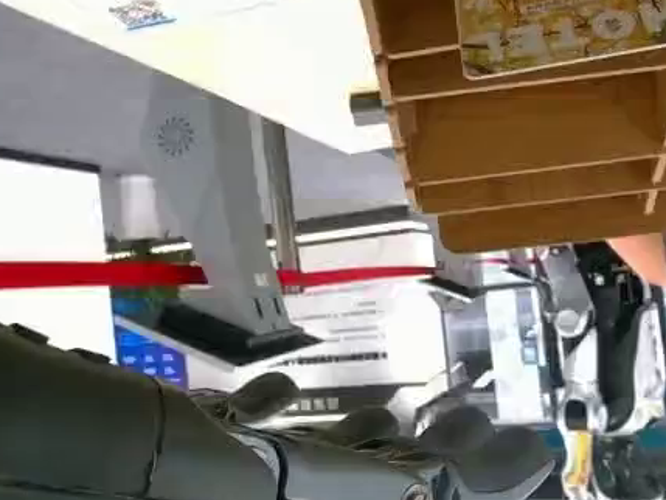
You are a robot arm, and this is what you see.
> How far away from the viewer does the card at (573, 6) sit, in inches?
Looks like 6.5 inches.
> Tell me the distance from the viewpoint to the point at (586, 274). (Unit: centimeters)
Its depth is about 203.2 centimeters.
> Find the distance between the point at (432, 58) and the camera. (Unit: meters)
Around 0.227 meters.
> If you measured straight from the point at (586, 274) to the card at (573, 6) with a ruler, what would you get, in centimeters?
roughly 200.8 centimeters
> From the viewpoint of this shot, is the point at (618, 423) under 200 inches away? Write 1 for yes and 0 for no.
1
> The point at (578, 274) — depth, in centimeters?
The depth is 197.9 centimeters.
